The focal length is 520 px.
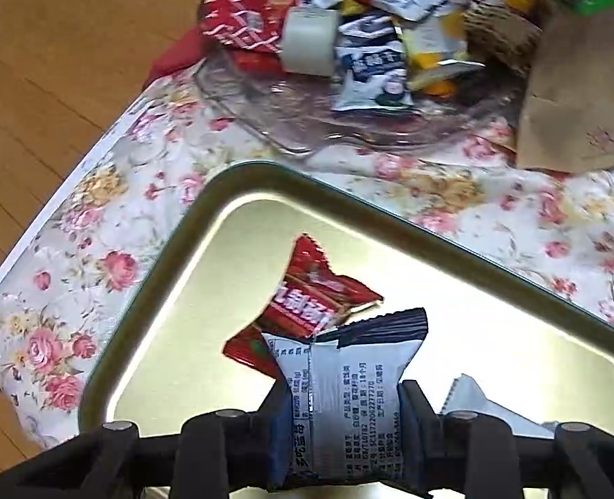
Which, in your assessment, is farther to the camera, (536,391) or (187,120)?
(187,120)

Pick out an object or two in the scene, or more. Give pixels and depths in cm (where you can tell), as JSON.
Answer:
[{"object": "white wrapper", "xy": [482, 408]}, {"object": "glass dish", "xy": [318, 124]}, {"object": "gold tray", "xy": [180, 304], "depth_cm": 30.2}, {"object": "red wrapper", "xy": [308, 296], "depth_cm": 26.7}, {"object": "silver-and-black snack packet", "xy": [346, 400], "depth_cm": 14.2}, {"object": "floral cloth", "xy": [586, 236], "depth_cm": 28.4}]

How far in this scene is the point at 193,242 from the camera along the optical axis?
1.015 ft

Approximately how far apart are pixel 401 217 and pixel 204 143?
0.451 feet

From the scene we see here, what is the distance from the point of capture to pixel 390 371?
0.144 m

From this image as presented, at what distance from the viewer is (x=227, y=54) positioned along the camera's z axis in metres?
0.327

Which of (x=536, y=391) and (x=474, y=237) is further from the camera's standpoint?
(x=474, y=237)

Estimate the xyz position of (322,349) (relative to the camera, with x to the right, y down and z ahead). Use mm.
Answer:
(4, 29, 147)

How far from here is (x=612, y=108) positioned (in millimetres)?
267

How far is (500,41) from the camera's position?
305 mm

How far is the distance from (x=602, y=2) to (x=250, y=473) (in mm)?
273

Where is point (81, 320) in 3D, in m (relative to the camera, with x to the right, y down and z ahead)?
(-0.143, 0.043, 0.301)

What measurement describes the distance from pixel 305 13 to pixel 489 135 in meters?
0.144

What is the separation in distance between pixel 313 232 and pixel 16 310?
0.673ft

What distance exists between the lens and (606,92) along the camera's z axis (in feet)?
0.859

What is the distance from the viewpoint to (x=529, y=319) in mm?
281

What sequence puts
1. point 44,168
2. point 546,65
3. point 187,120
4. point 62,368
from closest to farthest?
point 546,65 < point 62,368 < point 187,120 < point 44,168

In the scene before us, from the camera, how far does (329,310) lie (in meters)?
0.263
